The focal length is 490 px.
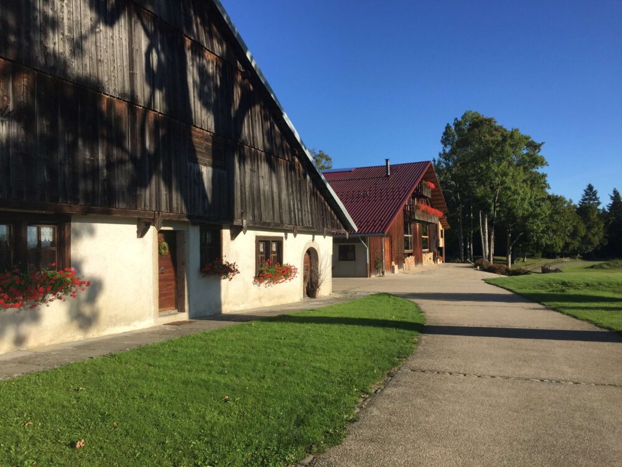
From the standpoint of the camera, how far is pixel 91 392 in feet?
17.4

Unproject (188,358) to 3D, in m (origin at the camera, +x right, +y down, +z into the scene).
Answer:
(-1.78, 1.81, 7.11)

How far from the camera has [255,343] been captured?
838 cm

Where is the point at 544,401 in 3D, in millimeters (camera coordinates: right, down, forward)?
(2652, 1903, 5574)

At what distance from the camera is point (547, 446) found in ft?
13.9

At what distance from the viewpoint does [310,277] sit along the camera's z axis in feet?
63.2

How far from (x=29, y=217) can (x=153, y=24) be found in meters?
5.31

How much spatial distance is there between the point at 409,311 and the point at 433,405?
8.57m

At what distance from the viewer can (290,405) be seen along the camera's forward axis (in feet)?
16.7

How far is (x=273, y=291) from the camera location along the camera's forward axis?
15.9 metres

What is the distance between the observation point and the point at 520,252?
7406 centimetres

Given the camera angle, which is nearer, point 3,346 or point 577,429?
point 577,429

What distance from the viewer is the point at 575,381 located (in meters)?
6.49

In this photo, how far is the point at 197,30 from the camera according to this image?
12398 millimetres

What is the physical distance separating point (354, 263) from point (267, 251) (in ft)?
54.2

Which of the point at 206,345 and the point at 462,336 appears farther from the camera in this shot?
the point at 462,336

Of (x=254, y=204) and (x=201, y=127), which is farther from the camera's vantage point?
(x=254, y=204)

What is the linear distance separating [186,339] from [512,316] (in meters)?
8.96

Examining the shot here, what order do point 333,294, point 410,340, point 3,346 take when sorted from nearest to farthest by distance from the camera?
point 3,346, point 410,340, point 333,294

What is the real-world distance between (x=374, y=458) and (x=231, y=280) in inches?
400

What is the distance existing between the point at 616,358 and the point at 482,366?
7.87 feet

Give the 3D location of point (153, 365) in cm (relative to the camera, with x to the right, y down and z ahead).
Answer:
(-213, 179, 666)

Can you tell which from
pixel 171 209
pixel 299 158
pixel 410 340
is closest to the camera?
pixel 410 340
